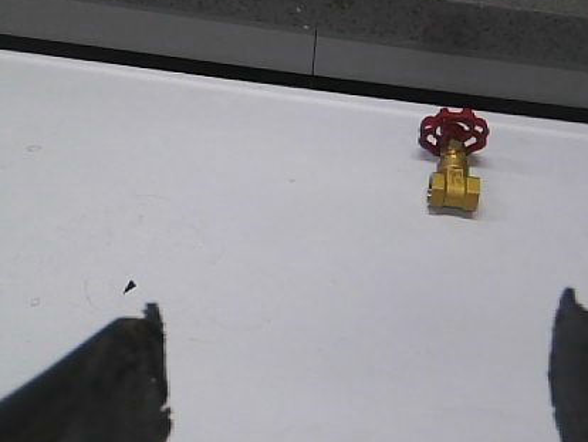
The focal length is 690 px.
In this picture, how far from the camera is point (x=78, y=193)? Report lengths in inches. About 19.0 inches
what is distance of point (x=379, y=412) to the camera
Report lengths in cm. About 37.2 centimetres
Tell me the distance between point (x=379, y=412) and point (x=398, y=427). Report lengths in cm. About 1.2 centimetres
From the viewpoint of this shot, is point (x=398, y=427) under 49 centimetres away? Yep
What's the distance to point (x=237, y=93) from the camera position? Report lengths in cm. About 57.6 centimetres
